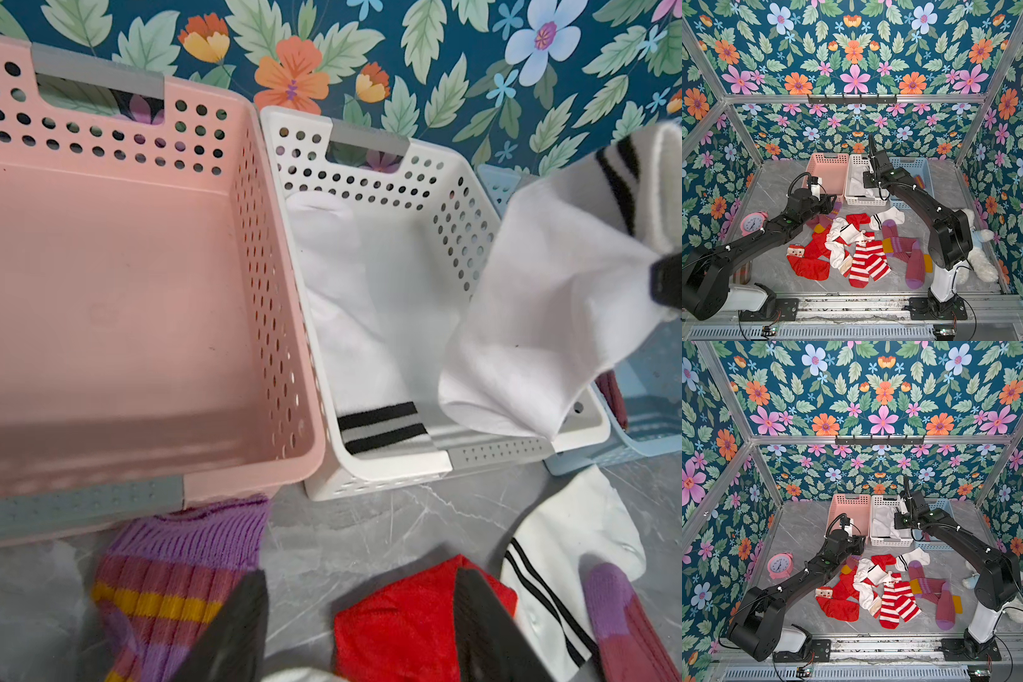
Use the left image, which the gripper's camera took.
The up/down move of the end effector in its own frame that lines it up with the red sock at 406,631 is 15.2 cm down.
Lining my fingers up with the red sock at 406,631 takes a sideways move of 2.2 cm right.
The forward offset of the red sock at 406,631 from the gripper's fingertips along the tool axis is 8.4 cm.
